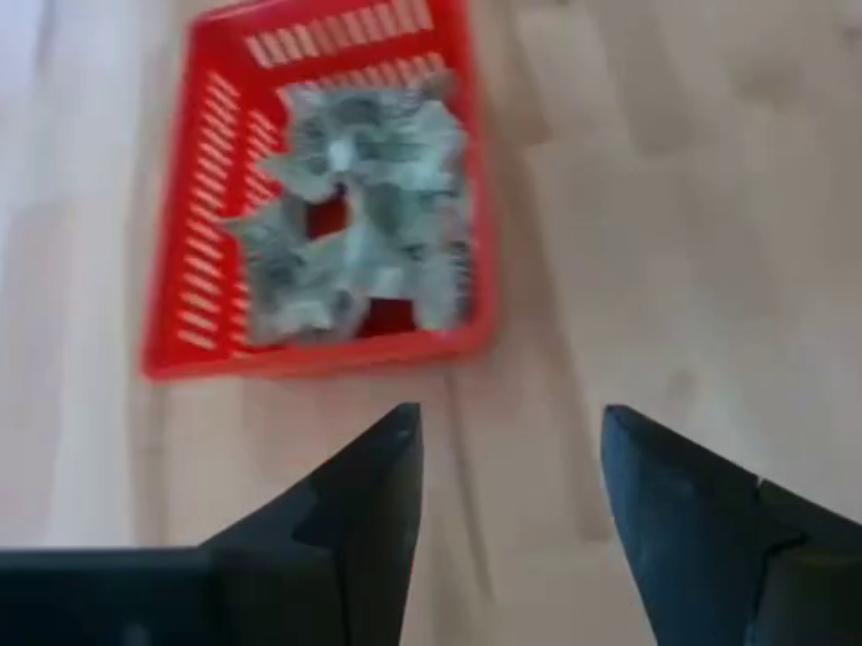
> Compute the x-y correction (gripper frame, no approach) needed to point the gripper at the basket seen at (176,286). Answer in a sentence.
The in-plane displacement between the gripper axis and the basket seen at (176,286) amounts to 0.107 m left and 0.002 m up.
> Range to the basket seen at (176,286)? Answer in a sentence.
In camera coordinates, the basket seen at (176,286) has a depth of 0.196 m.
